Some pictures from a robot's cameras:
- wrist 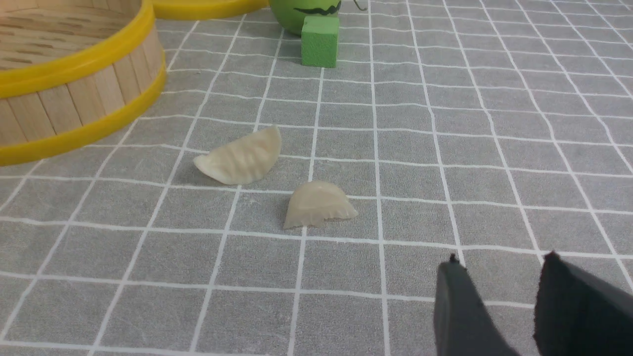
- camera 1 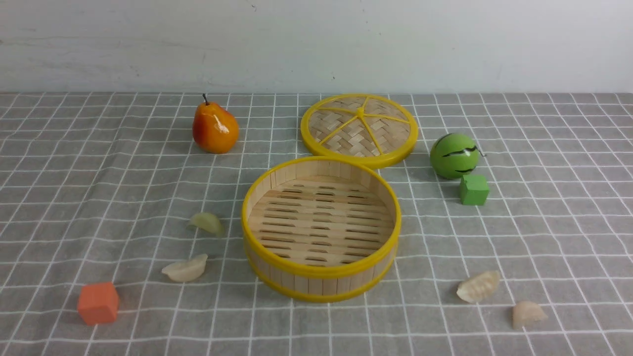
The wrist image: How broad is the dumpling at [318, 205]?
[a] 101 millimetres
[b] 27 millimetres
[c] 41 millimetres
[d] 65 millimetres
[c] 41 millimetres
